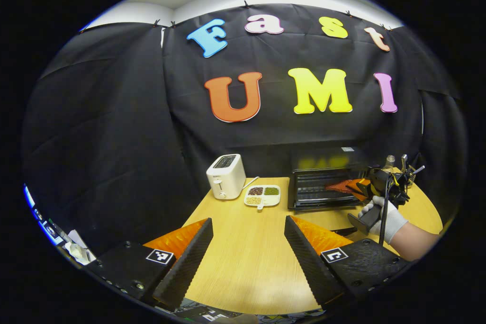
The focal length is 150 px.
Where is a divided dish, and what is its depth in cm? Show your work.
Location: (262, 195)
Opposite edges: (244, 198), (280, 197)
Size in pixels = sqrt((280 - 244)**2 + (198 - 197)**2) = 36 px
Actual size ~ 15.0 cm
Depth = focal length * actual size / size in pixels = 150 * 15.0 / 36 = 62.5 cm
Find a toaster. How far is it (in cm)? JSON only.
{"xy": [225, 175], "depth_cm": 58.2}
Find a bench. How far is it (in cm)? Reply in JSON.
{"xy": [242, 248], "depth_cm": 38.3}
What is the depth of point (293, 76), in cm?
64.8
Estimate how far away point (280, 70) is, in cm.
64.5
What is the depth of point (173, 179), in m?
0.76
